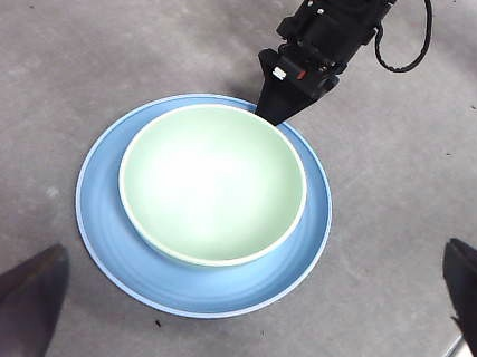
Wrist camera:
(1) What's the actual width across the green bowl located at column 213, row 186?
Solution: 14.4cm
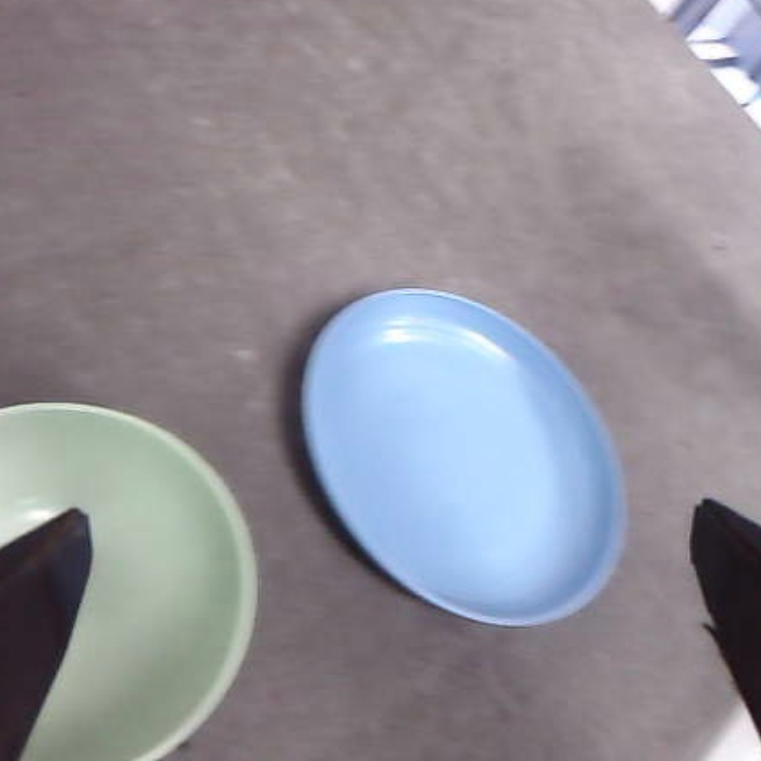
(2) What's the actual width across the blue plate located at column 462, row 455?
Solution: 20.3cm
